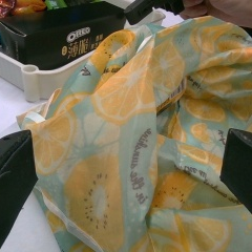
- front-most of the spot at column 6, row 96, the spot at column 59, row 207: the spot at column 59, row 207
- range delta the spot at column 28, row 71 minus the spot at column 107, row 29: -12 centimeters
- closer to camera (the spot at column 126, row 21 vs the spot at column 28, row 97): the spot at column 28, row 97
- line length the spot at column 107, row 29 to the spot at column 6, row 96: 19 centimeters
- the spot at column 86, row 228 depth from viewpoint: 11 centimeters
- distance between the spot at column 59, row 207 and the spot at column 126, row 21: 34 centimeters
